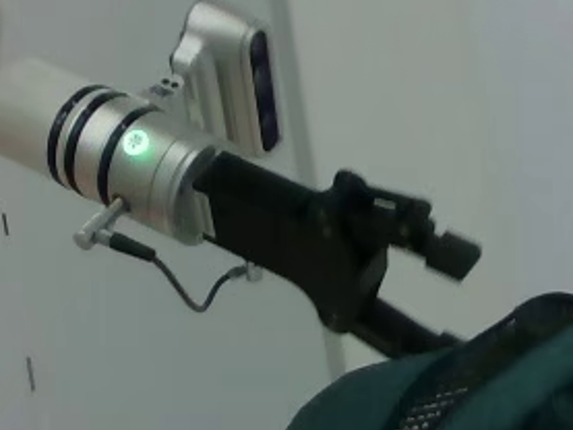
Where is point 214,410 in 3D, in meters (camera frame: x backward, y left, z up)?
(-1.538, 0.090, -0.242)

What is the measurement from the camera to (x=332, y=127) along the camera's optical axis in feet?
4.935

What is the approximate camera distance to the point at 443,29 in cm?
120.9

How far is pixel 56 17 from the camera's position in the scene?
156.8 centimetres

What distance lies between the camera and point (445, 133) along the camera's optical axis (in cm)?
122.8

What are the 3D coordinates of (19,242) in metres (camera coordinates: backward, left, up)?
(-1.527, 0.323, -0.034)

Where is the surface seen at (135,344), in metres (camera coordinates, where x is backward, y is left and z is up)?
(-1.534, 0.186, -0.159)

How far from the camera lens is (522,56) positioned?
1.085 metres

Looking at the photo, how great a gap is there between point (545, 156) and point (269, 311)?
1.901ft

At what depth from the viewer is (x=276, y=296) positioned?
5.146ft

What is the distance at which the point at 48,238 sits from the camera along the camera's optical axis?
1.533 metres

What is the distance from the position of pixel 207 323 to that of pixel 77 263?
17.5cm

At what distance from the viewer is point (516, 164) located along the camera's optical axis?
111.2 cm

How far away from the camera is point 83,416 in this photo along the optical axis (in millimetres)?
1513

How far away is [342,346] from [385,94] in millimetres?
368

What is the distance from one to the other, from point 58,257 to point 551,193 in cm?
69.1

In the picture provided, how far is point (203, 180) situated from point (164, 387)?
0.909 metres
